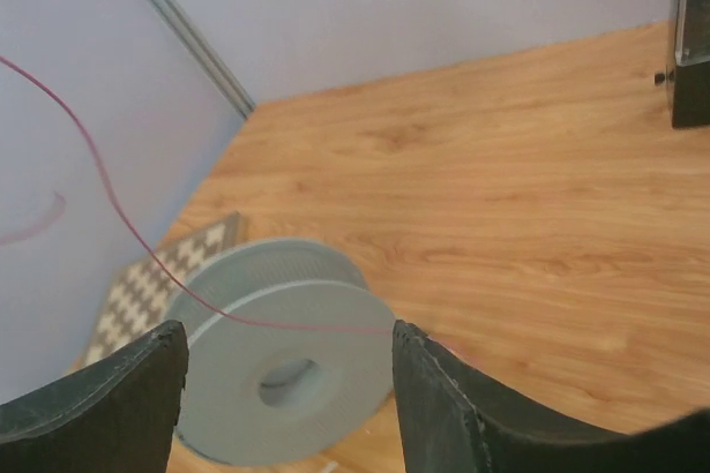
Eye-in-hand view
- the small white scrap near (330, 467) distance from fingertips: 0.342 m
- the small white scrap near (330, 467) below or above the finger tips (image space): below
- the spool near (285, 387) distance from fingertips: 0.277 m
